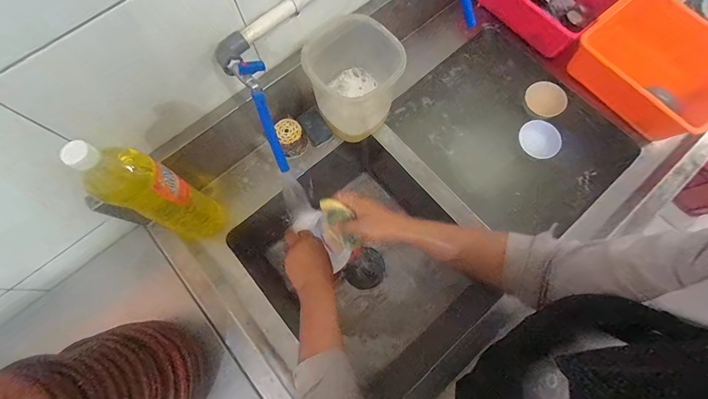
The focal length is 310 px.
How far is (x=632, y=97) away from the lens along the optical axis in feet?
2.201

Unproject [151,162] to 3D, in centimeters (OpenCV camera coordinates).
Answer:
(-28.5, -5.2, 43.4)

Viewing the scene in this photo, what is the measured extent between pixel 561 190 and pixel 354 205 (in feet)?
1.577

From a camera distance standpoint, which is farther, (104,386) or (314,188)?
(314,188)

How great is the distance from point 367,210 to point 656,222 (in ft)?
5.249

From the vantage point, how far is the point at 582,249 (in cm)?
38.5

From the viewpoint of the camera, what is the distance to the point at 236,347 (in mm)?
569

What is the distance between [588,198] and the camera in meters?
0.656

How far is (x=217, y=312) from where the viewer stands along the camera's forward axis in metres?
0.590

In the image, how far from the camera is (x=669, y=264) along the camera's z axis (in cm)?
25.9

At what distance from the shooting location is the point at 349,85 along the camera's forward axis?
2.209 ft

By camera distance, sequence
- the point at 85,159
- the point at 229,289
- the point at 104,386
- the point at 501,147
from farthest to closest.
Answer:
the point at 501,147 > the point at 229,289 > the point at 104,386 > the point at 85,159

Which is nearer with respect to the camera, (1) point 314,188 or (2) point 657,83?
(1) point 314,188

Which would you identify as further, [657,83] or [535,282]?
[657,83]

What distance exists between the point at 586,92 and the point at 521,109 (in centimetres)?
13.7

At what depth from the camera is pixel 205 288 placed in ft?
1.972

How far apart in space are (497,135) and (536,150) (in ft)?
0.292

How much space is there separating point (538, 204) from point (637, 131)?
26.8 cm

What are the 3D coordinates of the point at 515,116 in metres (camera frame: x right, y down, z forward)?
(0.384, -0.197, 0.733)

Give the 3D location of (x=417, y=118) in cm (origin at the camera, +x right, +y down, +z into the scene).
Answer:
(15.4, -19.5, 74.7)

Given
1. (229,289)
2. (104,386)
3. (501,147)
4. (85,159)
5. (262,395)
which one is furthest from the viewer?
(501,147)

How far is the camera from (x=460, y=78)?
0.739m

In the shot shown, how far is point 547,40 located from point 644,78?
0.860 feet
